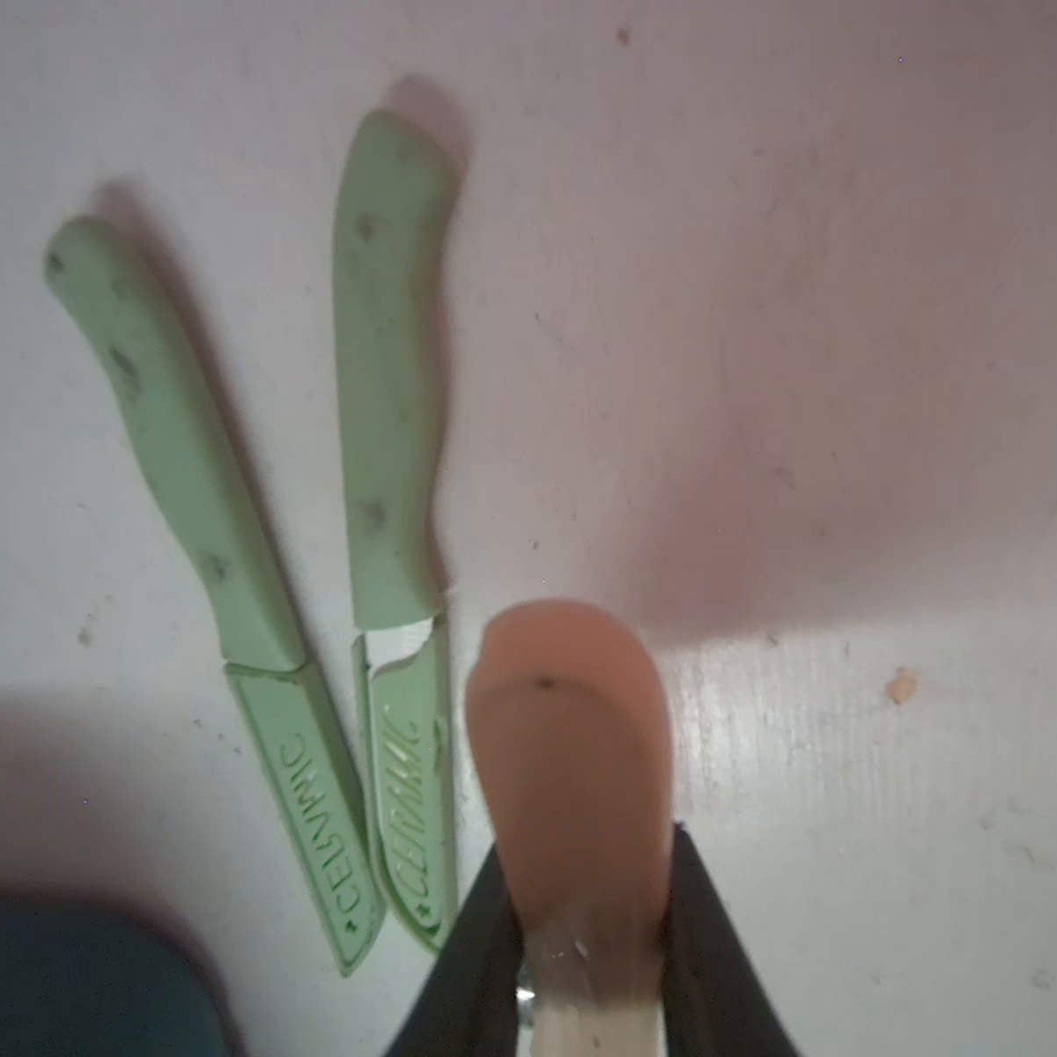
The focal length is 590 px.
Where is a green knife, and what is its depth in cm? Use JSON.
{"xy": [107, 288], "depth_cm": 11.1}
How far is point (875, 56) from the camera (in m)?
0.095
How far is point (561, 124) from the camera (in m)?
0.104
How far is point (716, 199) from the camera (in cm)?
10.3
